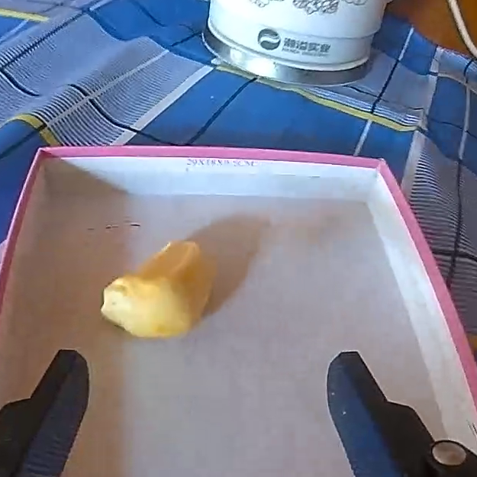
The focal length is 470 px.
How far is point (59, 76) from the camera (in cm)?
32.3
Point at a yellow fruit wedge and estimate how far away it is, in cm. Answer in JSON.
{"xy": [161, 300], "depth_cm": 17.5}
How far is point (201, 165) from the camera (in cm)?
24.0
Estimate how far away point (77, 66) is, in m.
0.331
